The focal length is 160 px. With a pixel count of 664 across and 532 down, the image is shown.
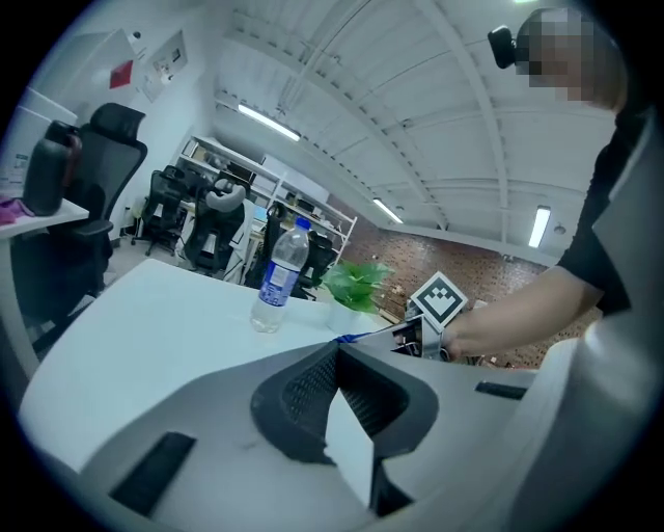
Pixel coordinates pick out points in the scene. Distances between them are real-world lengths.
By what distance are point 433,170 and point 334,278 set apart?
10.102ft

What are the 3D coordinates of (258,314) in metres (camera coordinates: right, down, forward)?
(-0.146, 0.098, 0.276)

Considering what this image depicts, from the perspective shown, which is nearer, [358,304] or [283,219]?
[358,304]

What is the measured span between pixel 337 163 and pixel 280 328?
3.924 m

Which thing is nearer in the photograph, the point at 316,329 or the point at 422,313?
the point at 422,313

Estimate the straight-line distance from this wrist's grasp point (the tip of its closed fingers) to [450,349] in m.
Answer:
0.206

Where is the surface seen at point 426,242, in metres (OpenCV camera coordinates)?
(2.627, -0.591, 4.078)

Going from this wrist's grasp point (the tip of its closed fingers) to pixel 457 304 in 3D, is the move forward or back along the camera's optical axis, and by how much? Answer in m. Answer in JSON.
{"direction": "forward", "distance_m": 0.078}

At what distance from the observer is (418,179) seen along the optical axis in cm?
257.8

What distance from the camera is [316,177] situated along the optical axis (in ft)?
12.764

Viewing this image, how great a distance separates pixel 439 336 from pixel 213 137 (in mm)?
4826

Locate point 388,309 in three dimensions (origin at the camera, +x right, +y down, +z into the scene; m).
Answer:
(1.486, 1.269, 4.116)

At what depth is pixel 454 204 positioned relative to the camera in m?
2.738

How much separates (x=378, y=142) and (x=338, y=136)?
889 millimetres

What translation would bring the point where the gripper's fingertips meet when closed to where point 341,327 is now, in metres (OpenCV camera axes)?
(0.012, 0.127, 0.308)

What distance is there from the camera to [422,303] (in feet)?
0.677

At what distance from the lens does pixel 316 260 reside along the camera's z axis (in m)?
2.297

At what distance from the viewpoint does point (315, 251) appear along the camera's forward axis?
88.48 inches

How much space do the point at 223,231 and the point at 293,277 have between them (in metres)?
1.277

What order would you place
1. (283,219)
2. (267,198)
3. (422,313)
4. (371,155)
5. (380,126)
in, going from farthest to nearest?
1. (267,198)
2. (371,155)
3. (380,126)
4. (283,219)
5. (422,313)

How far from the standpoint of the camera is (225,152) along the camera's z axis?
2338 millimetres

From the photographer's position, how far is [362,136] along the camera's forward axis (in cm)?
224.7

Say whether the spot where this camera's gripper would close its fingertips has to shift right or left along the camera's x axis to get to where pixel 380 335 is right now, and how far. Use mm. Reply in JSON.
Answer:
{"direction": "right", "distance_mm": 62}

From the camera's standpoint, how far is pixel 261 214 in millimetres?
2463

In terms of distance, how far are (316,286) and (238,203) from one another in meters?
1.662

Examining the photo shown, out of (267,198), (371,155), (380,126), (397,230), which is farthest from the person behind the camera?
(397,230)

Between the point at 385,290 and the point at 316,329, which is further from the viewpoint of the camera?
the point at 385,290
